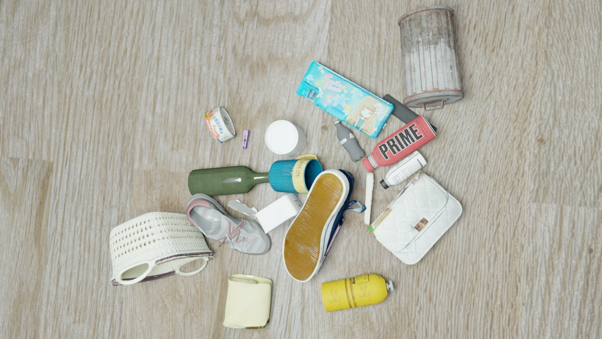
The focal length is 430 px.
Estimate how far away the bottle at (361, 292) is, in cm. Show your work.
Endpoints: (322, 297), (393, 285)
Actual size ≈ 17.0 cm
Size in the image = √((393 - 322)² + (297 - 285)²) = 72 px
Depth = focal length × actual size / size in the image = 430 × 17.0 / 72 = 101.5 cm
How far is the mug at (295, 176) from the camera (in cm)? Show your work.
Endpoints: (269, 171), (322, 170)
Actual size ≈ 12.9 cm
Size in the image = √((322 - 269)² + (171 - 170)²) = 53 px
Depth = focal length × actual size / size in the image = 430 × 12.9 / 53 = 104.7 cm
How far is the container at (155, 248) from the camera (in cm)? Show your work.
Endpoints: (112, 268), (213, 252)
Actual size ≈ 24.3 cm
Size in the image = √((213 - 112)² + (268 - 252)²) = 102 px
Depth = focal length × actual size / size in the image = 430 × 24.3 / 102 = 102.4 cm
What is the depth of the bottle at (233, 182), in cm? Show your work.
Endpoints: (188, 184), (268, 177)
Actual size ≈ 20.3 cm
Size in the image = √((268 - 188)² + (184 - 177)²) = 80 px
Depth = focal length × actual size / size in the image = 430 × 20.3 / 80 = 109.1 cm
